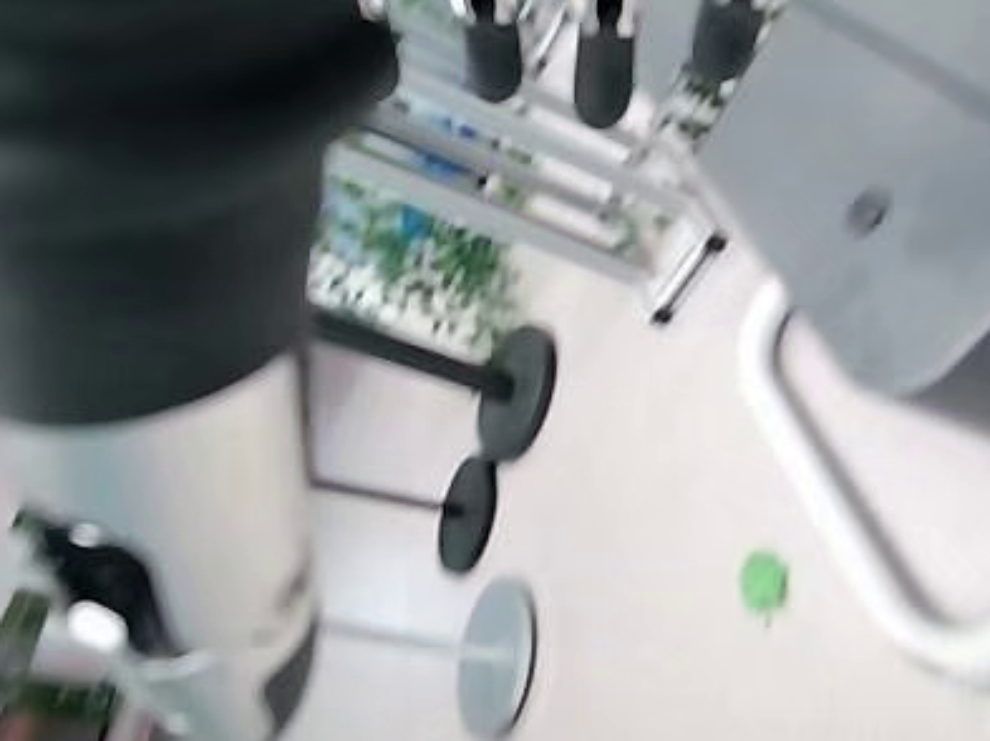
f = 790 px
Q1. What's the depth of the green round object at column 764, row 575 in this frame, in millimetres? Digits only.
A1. 1117

